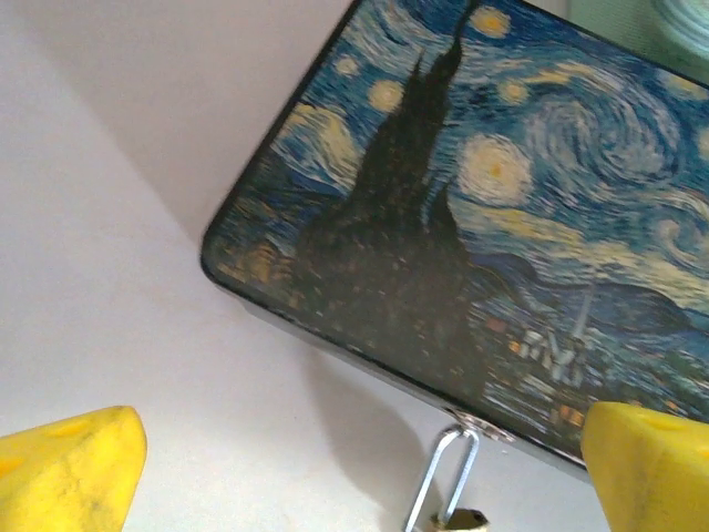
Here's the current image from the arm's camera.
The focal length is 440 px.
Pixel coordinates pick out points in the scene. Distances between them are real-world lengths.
How far are point x=526, y=216 and point x=329, y=26 from each other?
~8.1 in
Find the depth of point x=329, y=26.
~11.5 in
Does the camera see point x=123, y=396 at a greater distance than point x=526, y=216?
yes
From where this photo was taken, how far away is point x=62, y=222?
~9.5 in
Tell me the distance from the camera to point x=326, y=421.
~8.8 in
Estimate the camera's range to point x=172, y=102.
~10.5 in
